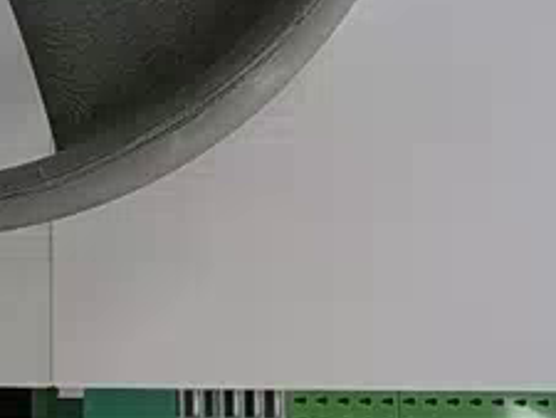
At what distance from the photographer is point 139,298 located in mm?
396

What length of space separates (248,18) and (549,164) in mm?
350

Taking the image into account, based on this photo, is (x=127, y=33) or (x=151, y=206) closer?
(x=127, y=33)

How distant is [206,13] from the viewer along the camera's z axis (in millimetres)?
146

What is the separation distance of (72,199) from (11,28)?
347mm

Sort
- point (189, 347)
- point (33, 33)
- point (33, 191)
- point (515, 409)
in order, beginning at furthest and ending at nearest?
1. point (515, 409)
2. point (189, 347)
3. point (33, 33)
4. point (33, 191)

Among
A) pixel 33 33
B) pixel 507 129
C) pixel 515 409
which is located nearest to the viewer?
pixel 33 33

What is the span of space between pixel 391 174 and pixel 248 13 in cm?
28.8

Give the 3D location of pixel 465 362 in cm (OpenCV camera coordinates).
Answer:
(13.5, 11.3, 41.9)

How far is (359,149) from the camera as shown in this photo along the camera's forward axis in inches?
16.42

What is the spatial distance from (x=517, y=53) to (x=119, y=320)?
0.36 meters

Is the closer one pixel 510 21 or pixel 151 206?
pixel 151 206

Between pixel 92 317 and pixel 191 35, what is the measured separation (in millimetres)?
303

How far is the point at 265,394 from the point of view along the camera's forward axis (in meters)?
1.10

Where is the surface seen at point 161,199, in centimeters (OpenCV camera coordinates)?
(-8.9, -0.8, 40.1)

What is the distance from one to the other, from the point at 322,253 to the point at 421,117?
126mm

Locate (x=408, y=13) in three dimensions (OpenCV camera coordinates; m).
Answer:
(0.097, -0.148, 0.425)

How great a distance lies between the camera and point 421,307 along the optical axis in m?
0.42

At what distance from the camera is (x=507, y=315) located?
16.63 inches

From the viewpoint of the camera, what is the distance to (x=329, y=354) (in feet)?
1.34

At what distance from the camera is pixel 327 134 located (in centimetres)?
41.5

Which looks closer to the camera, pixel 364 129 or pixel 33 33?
pixel 33 33

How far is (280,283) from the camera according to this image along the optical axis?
16.04 inches
